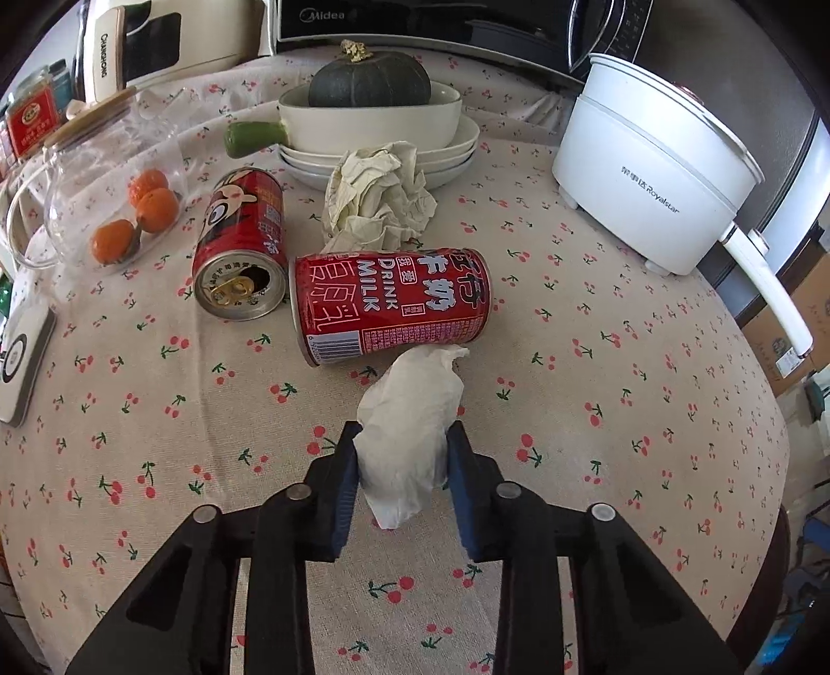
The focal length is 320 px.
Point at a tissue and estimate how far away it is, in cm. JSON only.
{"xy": [407, 411], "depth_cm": 10.7}
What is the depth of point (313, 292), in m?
0.111
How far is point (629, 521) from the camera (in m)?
0.116
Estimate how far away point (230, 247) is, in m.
0.121
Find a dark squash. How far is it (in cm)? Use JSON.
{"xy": [361, 78], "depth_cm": 16.4}
